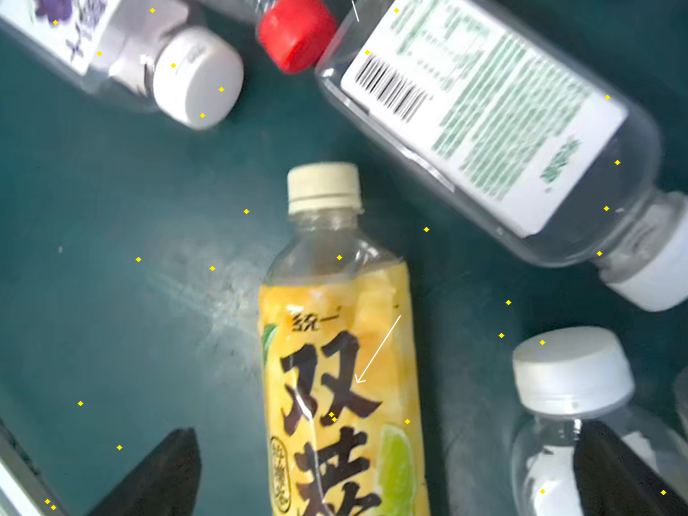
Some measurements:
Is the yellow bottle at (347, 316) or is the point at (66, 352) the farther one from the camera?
The more distant is the point at (66, 352).
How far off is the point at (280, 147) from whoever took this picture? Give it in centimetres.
21.8 centimeters, roughly.
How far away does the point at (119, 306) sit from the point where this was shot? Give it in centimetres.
Around 24.9 centimeters.
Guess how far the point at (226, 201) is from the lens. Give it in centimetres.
Somewhere near 22.8 centimeters.
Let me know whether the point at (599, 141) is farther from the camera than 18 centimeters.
No.
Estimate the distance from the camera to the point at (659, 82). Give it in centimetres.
About 17.0 centimeters from the camera.
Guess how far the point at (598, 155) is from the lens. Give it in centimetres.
Estimated at 14.2 centimeters.
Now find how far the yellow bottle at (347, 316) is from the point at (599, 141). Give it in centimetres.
It's about 10.6 centimeters.
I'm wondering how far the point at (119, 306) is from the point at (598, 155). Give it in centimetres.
Just about 24.2 centimeters.
